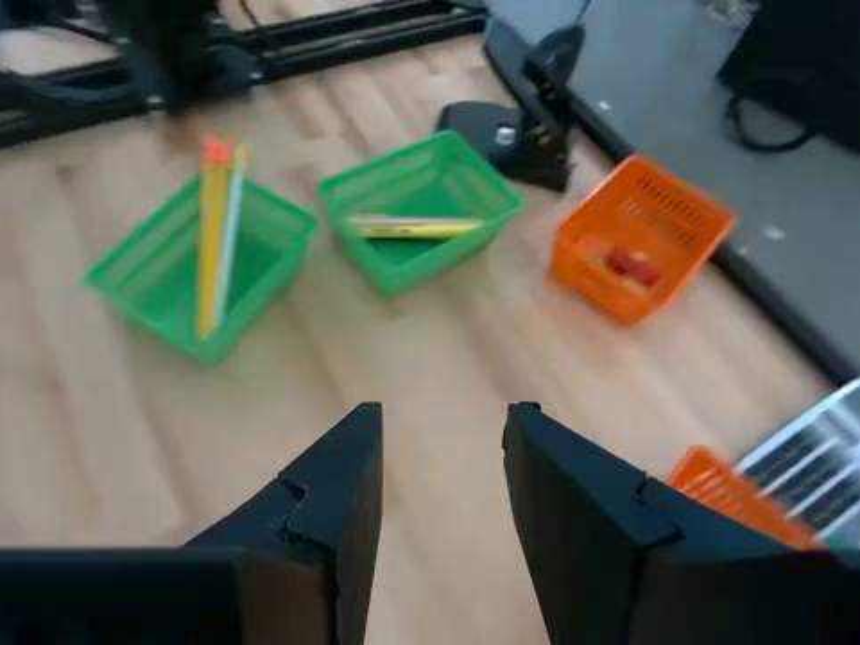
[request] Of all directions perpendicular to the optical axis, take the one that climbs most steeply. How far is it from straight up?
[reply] Approximately 56°
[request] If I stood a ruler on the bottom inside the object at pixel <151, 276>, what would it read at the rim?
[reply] Approximately 49 millimetres
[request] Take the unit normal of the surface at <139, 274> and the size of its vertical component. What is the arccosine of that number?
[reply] Approximately 73°
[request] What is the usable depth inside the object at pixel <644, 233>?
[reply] Approximately 45 millimetres
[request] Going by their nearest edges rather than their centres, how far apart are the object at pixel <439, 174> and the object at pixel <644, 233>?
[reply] Approximately 39 millimetres
